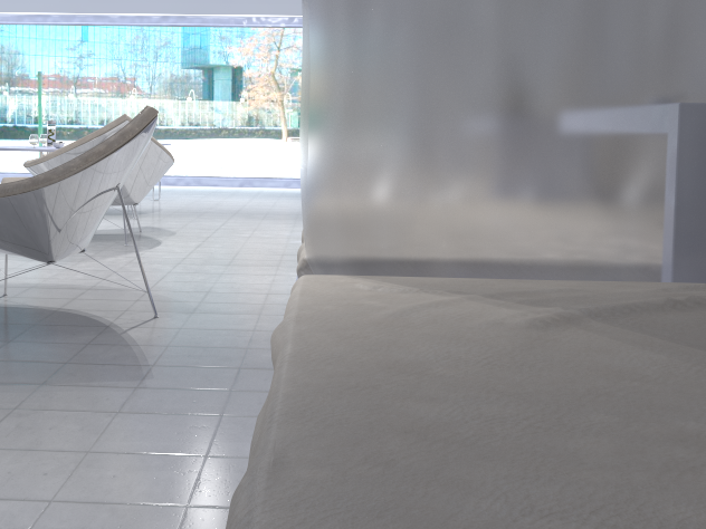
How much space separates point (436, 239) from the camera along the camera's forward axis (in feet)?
6.84

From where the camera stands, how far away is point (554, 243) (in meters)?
2.11

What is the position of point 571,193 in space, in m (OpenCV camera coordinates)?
(0.45, -0.15, 2.09)

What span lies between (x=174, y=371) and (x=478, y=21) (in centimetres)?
133

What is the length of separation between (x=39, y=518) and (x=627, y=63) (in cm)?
144

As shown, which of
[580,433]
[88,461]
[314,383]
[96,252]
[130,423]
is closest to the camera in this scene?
[580,433]

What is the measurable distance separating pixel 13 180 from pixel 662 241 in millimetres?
2713

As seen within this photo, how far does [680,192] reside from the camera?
207 centimetres

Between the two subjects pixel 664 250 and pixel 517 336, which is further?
pixel 664 250

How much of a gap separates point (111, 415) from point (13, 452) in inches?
12.5

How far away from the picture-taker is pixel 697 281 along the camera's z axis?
2.07m

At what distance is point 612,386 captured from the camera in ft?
3.74

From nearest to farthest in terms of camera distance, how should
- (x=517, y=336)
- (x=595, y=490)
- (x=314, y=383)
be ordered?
1. (x=595, y=490)
2. (x=314, y=383)
3. (x=517, y=336)

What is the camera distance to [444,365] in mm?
1208

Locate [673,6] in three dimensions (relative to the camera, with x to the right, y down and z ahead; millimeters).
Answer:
(648, -526, 2041)

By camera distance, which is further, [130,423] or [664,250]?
[130,423]

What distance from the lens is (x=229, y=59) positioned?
12998 millimetres

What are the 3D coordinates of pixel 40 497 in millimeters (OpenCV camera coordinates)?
(-572, 427, 1805)

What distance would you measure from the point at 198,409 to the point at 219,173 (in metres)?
11.0

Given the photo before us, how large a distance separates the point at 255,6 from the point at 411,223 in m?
9.65

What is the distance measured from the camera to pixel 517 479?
0.82 meters

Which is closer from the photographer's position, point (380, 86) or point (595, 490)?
point (595, 490)

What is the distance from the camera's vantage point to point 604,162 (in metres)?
2.08
